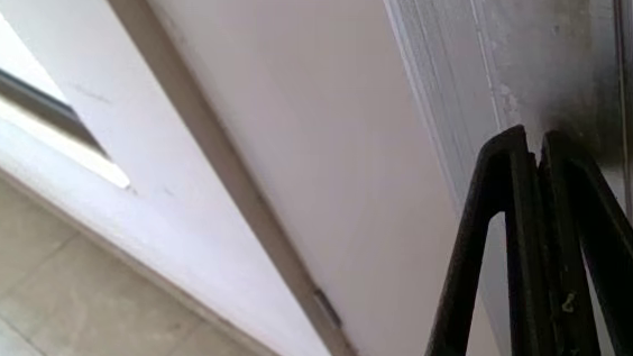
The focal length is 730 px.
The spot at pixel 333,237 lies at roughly 0.913 m from the camera.
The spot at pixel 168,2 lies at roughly 0.773 m from the camera.
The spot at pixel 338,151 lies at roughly 0.733 m from the camera.
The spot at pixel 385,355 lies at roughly 1.125 m from the camera.
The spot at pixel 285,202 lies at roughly 0.962 m from the camera.
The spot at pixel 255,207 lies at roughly 1.032 m from the camera.
